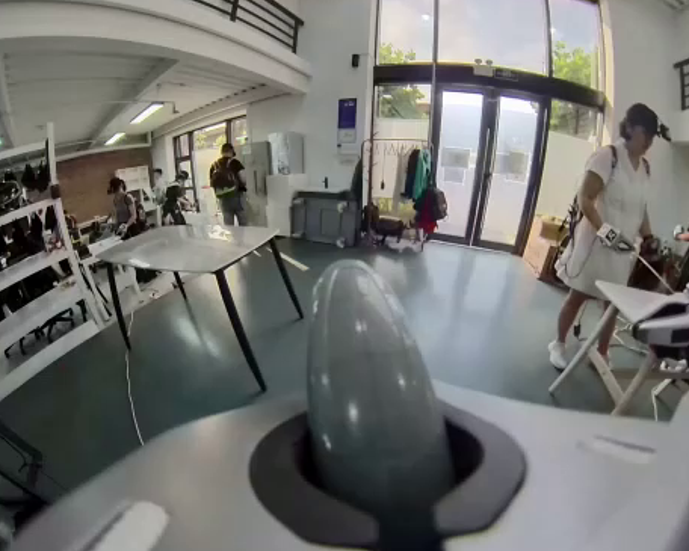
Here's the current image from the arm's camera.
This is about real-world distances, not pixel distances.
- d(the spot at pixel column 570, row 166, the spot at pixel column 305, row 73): 406 cm
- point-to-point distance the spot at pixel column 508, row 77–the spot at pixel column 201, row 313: 444 cm
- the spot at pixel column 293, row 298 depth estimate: 163 cm
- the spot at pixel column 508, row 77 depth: 193 cm
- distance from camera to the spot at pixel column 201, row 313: 179 cm
